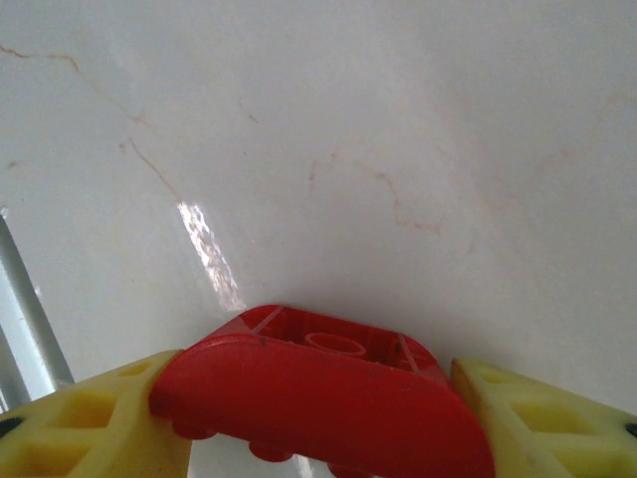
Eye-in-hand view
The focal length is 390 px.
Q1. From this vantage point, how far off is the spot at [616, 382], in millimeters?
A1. approximately 93 millimeters

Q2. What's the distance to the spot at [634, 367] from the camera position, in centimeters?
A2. approximately 9.2 centimeters

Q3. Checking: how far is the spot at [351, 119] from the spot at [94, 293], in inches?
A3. approximately 3.4 inches

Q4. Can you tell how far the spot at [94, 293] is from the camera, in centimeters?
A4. approximately 11.1 centimeters

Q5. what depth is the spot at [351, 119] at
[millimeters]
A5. approximately 101 millimeters

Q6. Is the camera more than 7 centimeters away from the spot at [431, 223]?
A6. yes

